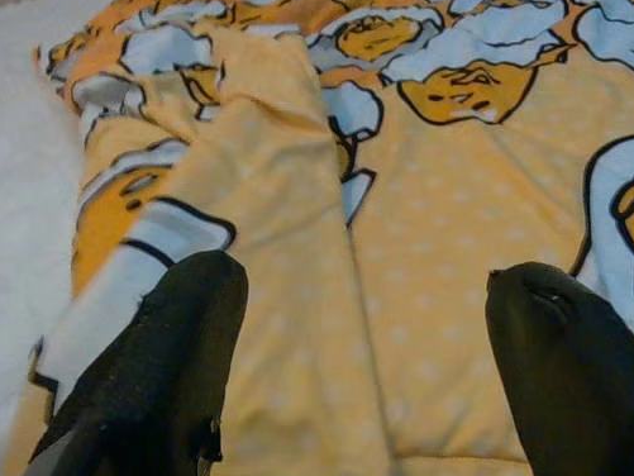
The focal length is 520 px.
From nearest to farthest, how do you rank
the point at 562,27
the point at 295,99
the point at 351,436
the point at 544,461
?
the point at 544,461, the point at 351,436, the point at 295,99, the point at 562,27

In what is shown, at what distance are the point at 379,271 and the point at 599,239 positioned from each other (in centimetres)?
13.4

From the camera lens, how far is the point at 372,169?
1.350ft

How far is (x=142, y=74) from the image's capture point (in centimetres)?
52.5

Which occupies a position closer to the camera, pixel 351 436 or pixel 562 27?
pixel 351 436

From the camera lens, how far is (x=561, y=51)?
1.629 feet

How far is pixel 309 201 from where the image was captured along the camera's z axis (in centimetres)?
36.8

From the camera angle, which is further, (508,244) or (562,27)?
(562,27)

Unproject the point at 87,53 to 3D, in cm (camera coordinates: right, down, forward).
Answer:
(-25.7, -20.7, 59.2)

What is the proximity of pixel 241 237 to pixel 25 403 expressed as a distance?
152 mm

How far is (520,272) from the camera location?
9.0 centimetres

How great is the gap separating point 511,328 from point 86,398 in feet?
0.225

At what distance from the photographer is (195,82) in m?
0.535

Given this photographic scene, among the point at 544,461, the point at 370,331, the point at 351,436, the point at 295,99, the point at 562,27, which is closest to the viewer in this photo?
the point at 544,461

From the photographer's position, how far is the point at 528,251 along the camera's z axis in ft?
1.038

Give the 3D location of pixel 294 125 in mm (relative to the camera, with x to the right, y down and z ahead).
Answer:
(-17, -86, 404)

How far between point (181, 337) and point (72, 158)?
0.554 meters

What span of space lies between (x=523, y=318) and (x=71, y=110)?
0.692 meters

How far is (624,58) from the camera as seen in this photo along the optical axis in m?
0.463

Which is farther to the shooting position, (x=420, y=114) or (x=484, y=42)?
(x=484, y=42)

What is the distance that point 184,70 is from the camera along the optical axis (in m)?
0.554

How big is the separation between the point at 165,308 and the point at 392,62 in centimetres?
53.0

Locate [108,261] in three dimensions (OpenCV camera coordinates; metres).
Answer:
(-0.129, 0.015, 0.325)
